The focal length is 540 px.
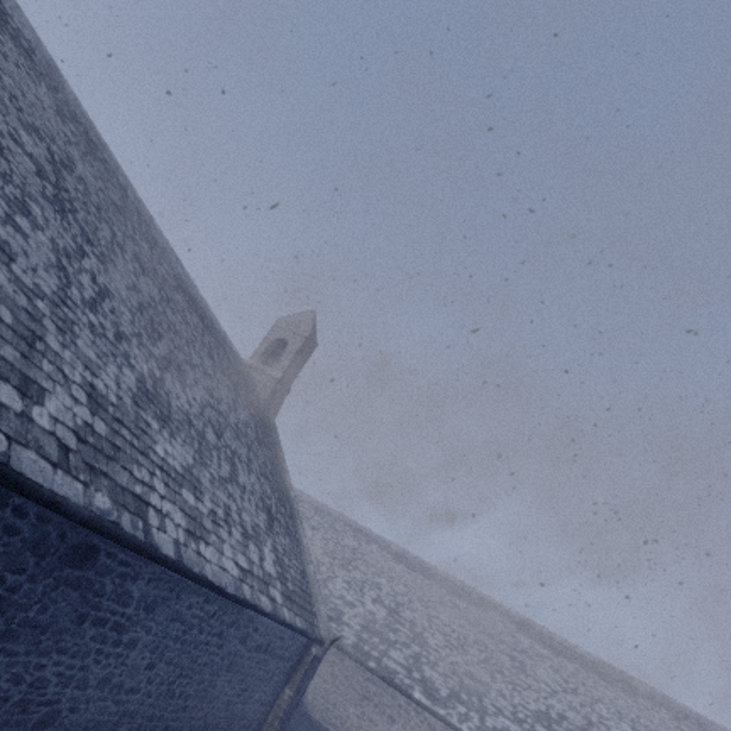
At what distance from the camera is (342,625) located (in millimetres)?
25992

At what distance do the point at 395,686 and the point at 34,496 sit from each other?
22.5 meters

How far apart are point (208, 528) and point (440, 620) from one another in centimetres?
2189

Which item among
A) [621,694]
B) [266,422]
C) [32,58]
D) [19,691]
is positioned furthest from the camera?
[621,694]

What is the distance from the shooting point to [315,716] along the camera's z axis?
2368 centimetres

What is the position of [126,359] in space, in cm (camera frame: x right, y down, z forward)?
(-404, -11, 865)

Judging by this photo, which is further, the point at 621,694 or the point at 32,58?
the point at 621,694

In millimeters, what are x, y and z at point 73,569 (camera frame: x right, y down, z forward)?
(-3643, 2518, 6461)

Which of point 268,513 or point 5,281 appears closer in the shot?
point 5,281

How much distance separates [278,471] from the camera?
19.0 metres

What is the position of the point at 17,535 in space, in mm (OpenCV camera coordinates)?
(-3754, 1822, 5516)

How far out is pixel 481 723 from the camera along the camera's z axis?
76.7 ft

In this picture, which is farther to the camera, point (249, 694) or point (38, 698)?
point (249, 694)

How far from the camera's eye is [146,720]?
9397mm

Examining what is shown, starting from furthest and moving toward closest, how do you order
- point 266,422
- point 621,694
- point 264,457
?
1. point 621,694
2. point 266,422
3. point 264,457

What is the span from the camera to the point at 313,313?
74.6ft

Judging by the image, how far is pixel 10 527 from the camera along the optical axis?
540 cm

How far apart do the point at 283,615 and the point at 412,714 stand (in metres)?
13.6

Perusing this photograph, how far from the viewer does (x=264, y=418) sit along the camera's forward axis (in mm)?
19778

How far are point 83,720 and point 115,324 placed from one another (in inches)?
235

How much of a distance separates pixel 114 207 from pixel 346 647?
21537 mm

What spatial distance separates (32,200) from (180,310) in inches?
243

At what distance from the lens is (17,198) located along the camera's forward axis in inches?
267
